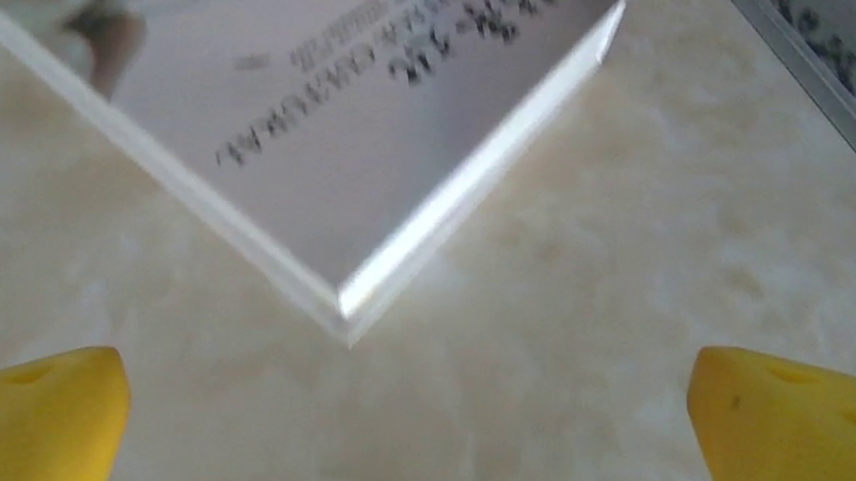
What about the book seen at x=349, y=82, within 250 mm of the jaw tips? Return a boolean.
True

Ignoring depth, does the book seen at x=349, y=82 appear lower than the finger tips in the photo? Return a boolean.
False

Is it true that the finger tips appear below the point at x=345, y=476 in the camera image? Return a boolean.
False

